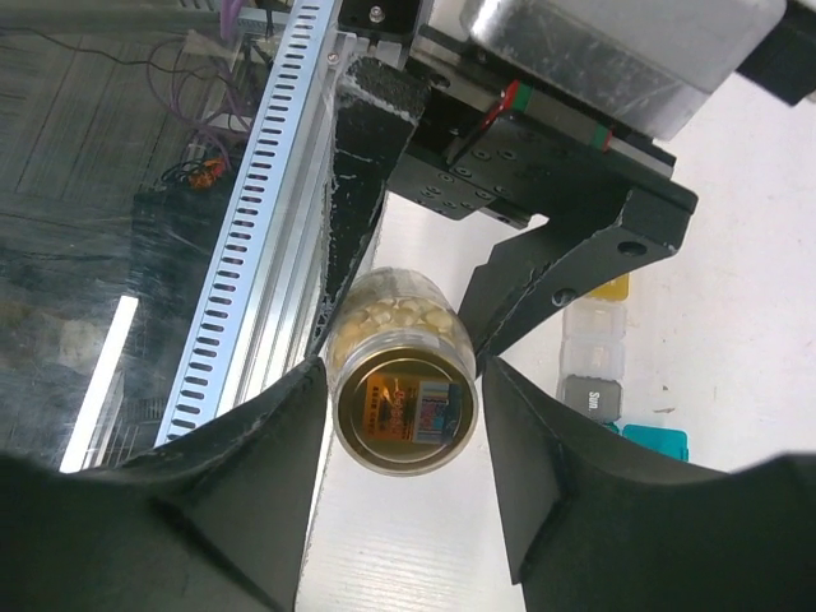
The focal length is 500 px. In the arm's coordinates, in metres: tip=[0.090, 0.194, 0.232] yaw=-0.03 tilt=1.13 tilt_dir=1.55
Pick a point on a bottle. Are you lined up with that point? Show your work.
Bottle: at (400, 362)
Going straight down, the gripper lands at: (405, 368)
Offset right in the picture ≈ 0.000 m
Offset up in the picture ≈ -0.001 m
Picture right, in the arm's axes = (cos(yaw), sin(yaw)) = (cos(-0.03), sin(-0.03)) = (1.000, -0.030)
Picture up, in the arm's axes = (-sin(yaw), cos(yaw)) = (0.030, 1.000)
Move = offset right × picture right + offset up × picture up = 0.000 × (1.000, -0.030) + (-0.001) × (0.030, 1.000) = (0.000, -0.001) m
Target = tip + move = (0.090, 0.194) + (0.000, -0.001) = (0.090, 0.193) m
Length of the move = √(0.000² + (-0.001)²) = 0.001 m
Lined up (within 0.02 m)? 0.001 < 0.02, so yes
